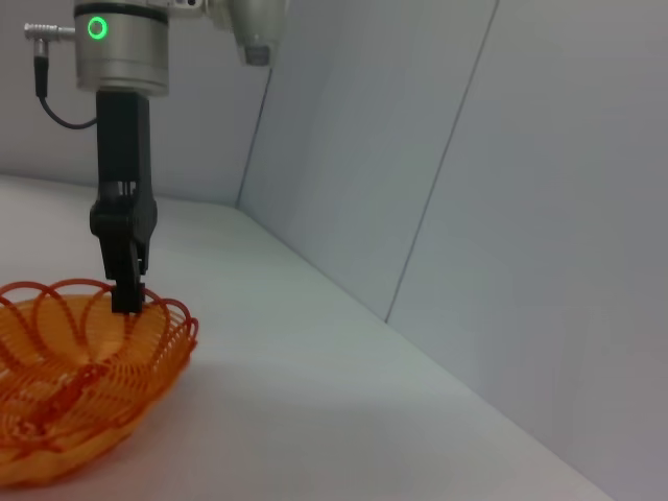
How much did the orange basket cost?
The photo can't tell us what the basket cost.
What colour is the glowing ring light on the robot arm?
Bright green
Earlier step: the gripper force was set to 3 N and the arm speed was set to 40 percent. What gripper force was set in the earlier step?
The gripper force was set to 3 N.
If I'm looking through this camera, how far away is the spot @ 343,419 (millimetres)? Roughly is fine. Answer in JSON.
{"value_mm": 457}
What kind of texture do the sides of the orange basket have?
They have a woven, lattice-like texture with small gaps.
